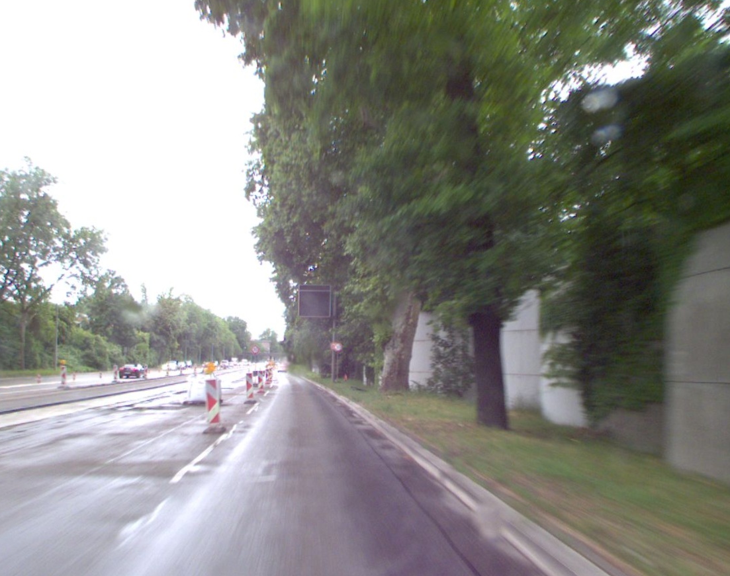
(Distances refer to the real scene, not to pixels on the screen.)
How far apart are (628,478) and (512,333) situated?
586 inches

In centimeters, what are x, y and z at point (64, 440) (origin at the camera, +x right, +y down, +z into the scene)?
(-618, 307, 1232)

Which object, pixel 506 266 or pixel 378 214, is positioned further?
pixel 378 214

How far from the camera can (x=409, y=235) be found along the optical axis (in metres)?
12.9

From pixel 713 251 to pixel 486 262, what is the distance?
347 cm

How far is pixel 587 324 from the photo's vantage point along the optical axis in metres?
14.7

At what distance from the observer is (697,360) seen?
30.8 ft

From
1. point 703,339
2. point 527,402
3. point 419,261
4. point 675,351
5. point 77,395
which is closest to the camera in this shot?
point 703,339

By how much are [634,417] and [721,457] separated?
14.6 ft

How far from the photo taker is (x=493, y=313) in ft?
45.7

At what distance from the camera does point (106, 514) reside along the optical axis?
6146 mm

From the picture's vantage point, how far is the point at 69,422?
638 inches

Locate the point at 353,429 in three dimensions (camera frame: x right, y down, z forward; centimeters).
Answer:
(-34, 322, 1446)

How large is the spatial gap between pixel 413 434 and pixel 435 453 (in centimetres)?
276

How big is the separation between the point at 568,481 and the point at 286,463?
420cm

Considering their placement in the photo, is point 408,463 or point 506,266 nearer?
point 408,463

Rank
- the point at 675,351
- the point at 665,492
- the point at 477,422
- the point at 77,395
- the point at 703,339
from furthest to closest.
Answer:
the point at 77,395, the point at 477,422, the point at 675,351, the point at 703,339, the point at 665,492

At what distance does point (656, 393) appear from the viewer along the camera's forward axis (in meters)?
12.7

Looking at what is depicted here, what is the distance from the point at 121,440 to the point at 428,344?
2041 centimetres

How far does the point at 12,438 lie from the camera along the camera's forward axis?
12816 millimetres

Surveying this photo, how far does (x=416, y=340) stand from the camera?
3161cm

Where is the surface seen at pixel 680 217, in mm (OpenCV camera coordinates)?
(4476, -949, 9945)

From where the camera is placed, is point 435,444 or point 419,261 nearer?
point 435,444
